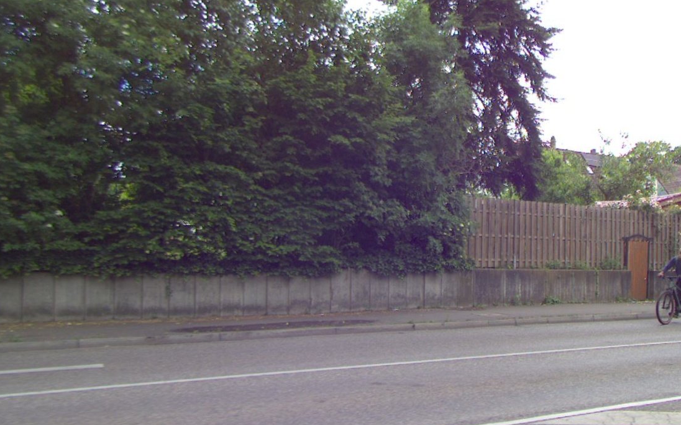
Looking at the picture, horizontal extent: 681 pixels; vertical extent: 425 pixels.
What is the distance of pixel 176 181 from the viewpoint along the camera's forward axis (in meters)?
12.1

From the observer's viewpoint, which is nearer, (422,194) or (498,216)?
(422,194)

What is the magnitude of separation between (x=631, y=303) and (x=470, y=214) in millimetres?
4823

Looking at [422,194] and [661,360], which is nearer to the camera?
[661,360]

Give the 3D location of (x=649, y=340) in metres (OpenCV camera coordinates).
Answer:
(5.22, 2.07, 9.69)

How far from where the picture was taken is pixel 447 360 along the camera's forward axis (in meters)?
7.89

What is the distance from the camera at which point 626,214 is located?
18.3 m

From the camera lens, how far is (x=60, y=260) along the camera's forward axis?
39.3 ft

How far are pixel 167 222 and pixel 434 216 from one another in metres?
6.06

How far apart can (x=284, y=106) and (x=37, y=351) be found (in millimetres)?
7259

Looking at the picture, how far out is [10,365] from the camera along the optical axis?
7.70m

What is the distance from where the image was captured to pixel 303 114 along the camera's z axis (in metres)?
12.8

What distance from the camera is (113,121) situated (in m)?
12.1

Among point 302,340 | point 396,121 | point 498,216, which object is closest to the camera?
point 302,340

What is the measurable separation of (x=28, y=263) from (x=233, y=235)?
363cm

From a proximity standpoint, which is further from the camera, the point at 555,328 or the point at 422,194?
the point at 422,194

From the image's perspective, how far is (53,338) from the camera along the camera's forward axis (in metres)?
9.35

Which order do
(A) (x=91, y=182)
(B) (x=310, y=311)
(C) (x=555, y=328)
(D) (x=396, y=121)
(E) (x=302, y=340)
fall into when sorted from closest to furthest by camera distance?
1. (E) (x=302, y=340)
2. (C) (x=555, y=328)
3. (A) (x=91, y=182)
4. (B) (x=310, y=311)
5. (D) (x=396, y=121)

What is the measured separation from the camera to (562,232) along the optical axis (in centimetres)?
1716

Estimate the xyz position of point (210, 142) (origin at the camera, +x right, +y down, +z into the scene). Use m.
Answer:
(-2.51, -1.32, 12.62)

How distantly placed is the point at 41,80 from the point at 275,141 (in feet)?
14.8

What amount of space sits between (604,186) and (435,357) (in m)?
20.8

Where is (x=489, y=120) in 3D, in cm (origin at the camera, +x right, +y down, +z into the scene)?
(413, -245, 1671)
